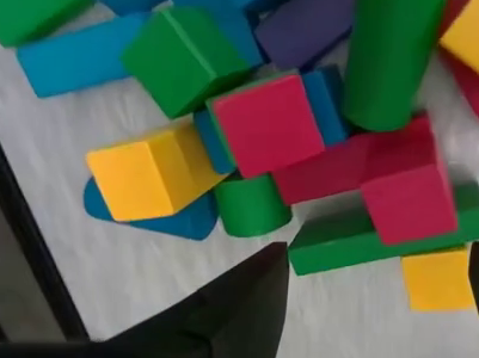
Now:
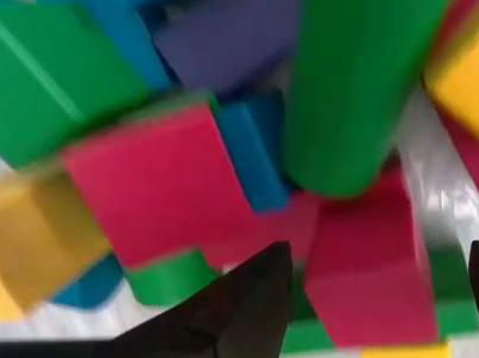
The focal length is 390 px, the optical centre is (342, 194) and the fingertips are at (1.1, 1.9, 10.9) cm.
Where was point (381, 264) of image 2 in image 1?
[414, 167]
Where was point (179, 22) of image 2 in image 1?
[272, 18]
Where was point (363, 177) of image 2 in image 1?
[399, 117]
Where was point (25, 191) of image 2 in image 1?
[173, 133]
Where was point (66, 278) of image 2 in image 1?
[194, 197]
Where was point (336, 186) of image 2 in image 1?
[381, 124]
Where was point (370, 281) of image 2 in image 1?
[407, 180]
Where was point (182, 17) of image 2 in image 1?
[273, 15]
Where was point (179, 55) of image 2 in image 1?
[274, 40]
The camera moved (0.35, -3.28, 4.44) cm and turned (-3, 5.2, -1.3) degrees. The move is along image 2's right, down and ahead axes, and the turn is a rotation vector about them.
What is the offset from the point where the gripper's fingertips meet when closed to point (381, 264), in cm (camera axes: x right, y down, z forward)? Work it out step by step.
Same point in image 1: (414, 167)
Lens distortion: small
Corrected for the turn = (414, 167) rotated by (3, -5.2, 1.3) degrees = (379, 148)
Disparity in y = 148 - 264 = -116 px
Pixels from centre = 148 - 194 = -46 px
Depth = (focal length * move down - pixels from centre * move ahead) / disparity = (390 * (-3.28) - (-46) * 4.44) / (-116) = (-1279.2 - (-204.24)) / (-116) = -1074.96 / (-116) = 9.3 cm
Right of the camera = (x - centre x) * depth / focal length = (381 - 342) * 9.3 / 390 = 0.9 cm
Down from the camera = (y - centre y) * depth / focal length = (264 - 194) * 9.3 / 390 = 1.7 cm
From the fingertips = (right, down, depth) - fingertips = (0.9, 1.7, 9.3) - (1.1, 1.9, 10.9) = (-0.2, -0.2, -1.6) cm
Between the fingers? yes
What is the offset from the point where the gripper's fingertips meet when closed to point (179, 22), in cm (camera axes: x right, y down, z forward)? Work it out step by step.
Same point in image 1: (272, 18)
Lens distortion: small
Corrected for the turn = (272, 18) rotated by (3, -5.2, 1.3) degrees = (237, -13)
Disparity in x = 237 - 179 = 58 px
Pixels from centre = 237 - 342 = -105 px
Depth = (focal length * move right - pixels from centre * move ahead) / disparity = (390 * 0.35 - (-105) * 4.44) / 58 = (136.5 - (-466.2)) / 58 = 602.7 / 58 = 10.4 cm
Right of the camera = (x - centre x) * depth / focal length = (179 - 342) * 10.4 / 390 = -4.3 cm
Down from the camera = (y - centre y) * depth / focal length = (22 - 194) * 10.4 / 390 = -4.6 cm
From the fingertips = (right, down, depth) - fingertips = (-4.3, -4.6, 10.4) - (1.1, 1.9, 10.9) = (-5.4, -6.5, -0.5) cm
Between the fingers? no
